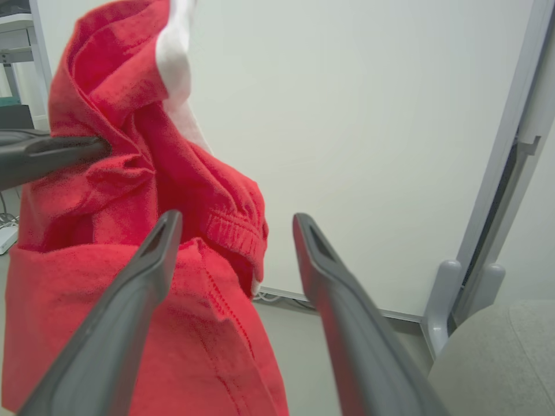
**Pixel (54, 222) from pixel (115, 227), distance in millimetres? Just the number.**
24

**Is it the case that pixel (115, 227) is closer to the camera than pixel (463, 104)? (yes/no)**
Yes.

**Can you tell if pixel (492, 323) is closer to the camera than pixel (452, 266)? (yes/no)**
Yes.

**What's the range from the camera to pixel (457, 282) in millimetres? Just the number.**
662

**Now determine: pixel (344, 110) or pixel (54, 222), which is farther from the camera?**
pixel (344, 110)

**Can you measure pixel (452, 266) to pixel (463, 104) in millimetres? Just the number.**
329

